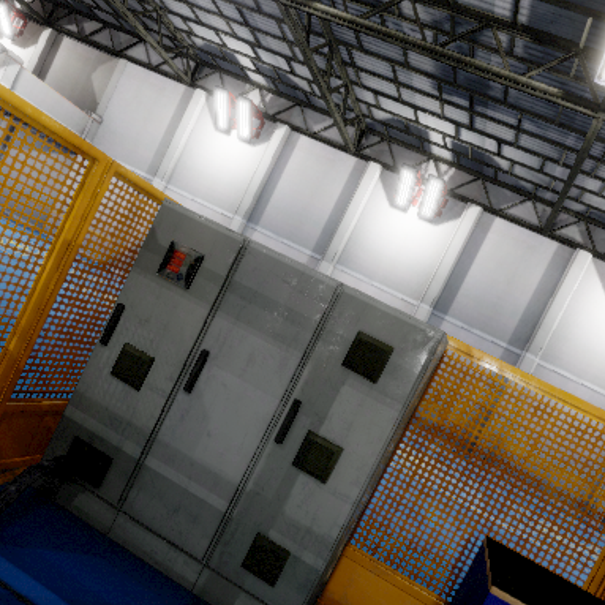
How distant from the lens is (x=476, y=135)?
15.8m

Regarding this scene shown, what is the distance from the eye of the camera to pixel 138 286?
3606 mm

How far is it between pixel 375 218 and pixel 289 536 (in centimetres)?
1687

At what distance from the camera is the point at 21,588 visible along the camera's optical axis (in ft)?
8.65

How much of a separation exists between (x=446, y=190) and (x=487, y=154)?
1.92 m

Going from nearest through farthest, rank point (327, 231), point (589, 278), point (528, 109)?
point (528, 109)
point (589, 278)
point (327, 231)

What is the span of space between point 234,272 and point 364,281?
15530 millimetres

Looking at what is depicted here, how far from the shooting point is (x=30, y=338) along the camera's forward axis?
3.49 m

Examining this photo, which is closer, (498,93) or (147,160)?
(498,93)

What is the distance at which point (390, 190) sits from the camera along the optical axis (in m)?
19.0

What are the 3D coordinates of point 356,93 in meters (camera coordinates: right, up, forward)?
(1.92, 6.74, 17.74)

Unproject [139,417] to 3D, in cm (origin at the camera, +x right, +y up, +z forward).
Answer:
(-105, -78, 343)

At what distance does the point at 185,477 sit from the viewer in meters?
3.25

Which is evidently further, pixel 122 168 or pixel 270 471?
pixel 122 168

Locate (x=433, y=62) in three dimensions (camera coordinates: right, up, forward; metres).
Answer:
(3.47, 6.07, 13.66)

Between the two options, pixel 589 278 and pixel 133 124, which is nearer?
pixel 589 278

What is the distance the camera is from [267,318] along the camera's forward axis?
10.7ft

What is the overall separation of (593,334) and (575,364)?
3.77 ft

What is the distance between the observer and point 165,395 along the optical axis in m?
3.40

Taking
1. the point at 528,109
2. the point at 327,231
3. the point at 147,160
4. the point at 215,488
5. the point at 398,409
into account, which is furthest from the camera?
the point at 147,160

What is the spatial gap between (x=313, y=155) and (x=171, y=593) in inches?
736

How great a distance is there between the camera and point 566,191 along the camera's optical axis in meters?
13.3

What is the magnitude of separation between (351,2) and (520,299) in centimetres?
1004
